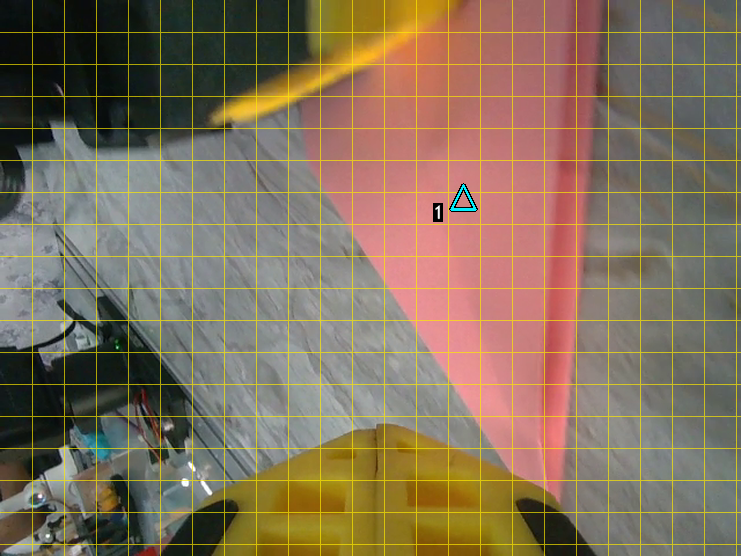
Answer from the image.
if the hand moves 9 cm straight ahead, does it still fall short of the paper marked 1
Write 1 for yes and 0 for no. 0
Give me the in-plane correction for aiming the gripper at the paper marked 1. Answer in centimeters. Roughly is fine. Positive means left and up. [-2, 4]
